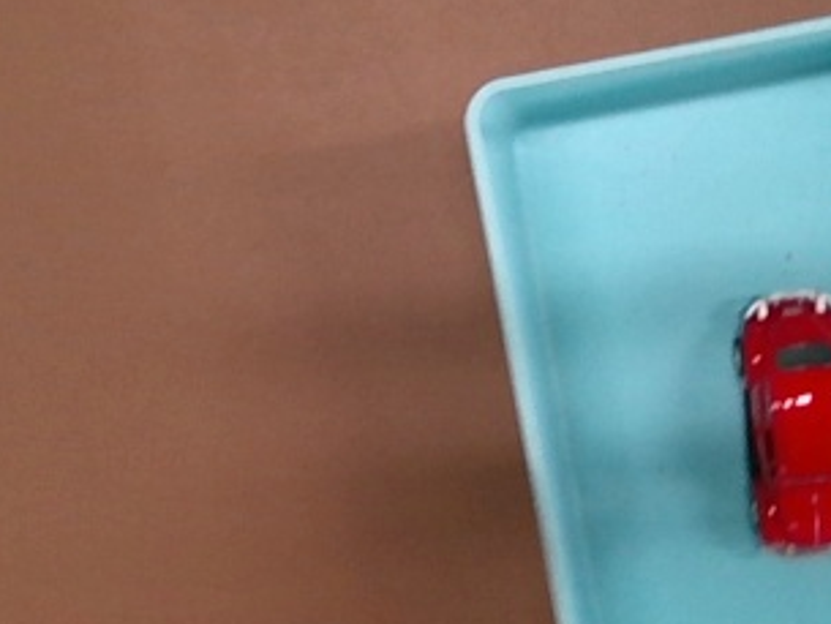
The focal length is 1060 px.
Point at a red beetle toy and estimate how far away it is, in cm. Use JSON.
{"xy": [799, 423], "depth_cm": 42.4}
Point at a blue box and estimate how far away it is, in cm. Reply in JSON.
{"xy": [826, 36], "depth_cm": 35.7}
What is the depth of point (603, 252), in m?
0.452
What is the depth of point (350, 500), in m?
0.477
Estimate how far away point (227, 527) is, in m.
0.483
